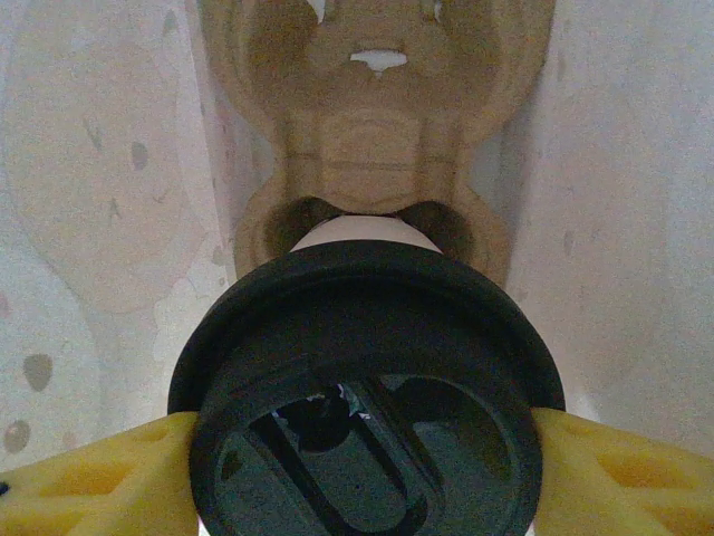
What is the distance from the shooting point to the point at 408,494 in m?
0.083

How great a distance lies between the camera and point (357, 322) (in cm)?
7.9

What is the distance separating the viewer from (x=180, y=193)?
0.170 metres

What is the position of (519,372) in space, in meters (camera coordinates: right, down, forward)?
(0.034, 0.022, 0.091)

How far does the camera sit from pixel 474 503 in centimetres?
8.3

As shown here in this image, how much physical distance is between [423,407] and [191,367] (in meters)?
0.048

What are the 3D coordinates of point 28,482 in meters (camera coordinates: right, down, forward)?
(-0.050, 0.032, 0.065)

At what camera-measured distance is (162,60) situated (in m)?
0.149

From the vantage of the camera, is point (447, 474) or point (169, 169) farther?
point (169, 169)

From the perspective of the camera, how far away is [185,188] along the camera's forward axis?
0.553 ft

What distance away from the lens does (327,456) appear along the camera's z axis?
8.0 centimetres

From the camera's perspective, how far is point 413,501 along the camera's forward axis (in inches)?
3.29

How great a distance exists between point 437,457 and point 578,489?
0.023 m

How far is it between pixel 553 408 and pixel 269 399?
0.061m

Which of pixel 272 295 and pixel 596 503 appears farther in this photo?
pixel 272 295

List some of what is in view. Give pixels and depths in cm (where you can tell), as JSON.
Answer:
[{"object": "lidded cup", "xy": [363, 374], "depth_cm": 7.1}, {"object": "cardboard carrier", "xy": [374, 146]}]

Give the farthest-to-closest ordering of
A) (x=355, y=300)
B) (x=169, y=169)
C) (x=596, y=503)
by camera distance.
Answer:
1. (x=169, y=169)
2. (x=355, y=300)
3. (x=596, y=503)

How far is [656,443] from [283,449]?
0.064 m
